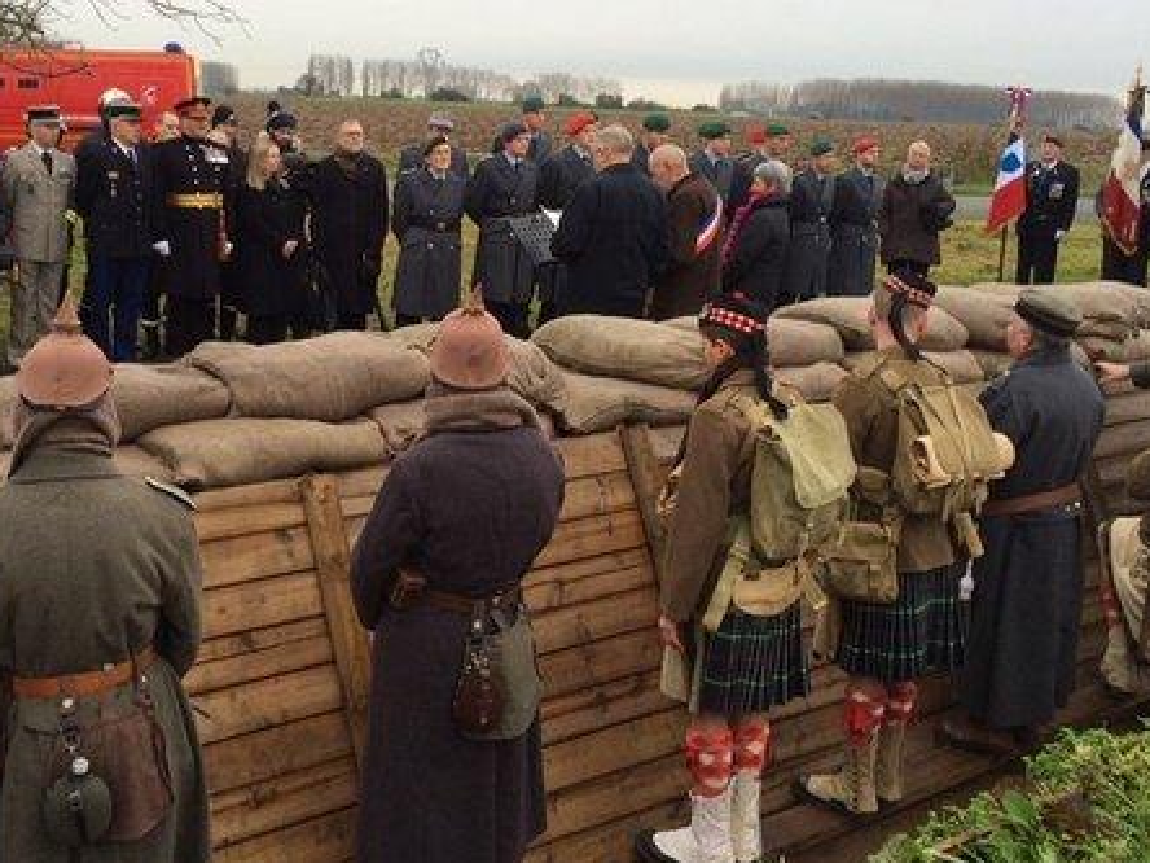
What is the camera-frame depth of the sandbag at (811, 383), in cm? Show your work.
Opposite edges: (781, 385), (848, 374)
Actual size parallel to the image plane: about 31.2 cm
Size in the image = sqrt((848 - 781)^2 + (385 - 374)^2) = 68 px
Focal length: about 1360 px
Distance = focal length * actual size / size in the image = 1360 * 31.2 / 68 = 624.0 cm
